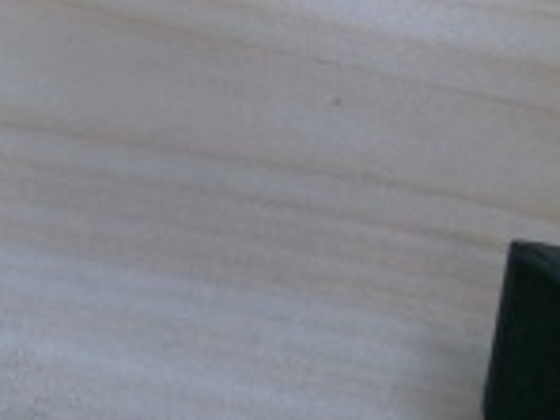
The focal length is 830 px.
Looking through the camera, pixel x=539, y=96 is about 151 millimetres away.
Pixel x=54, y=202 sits 126 millimetres from the camera.
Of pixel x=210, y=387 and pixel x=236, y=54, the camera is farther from pixel x=236, y=54.
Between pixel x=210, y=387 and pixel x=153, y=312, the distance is 14 millimetres.
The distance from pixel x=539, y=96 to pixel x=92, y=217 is 78 millimetres.
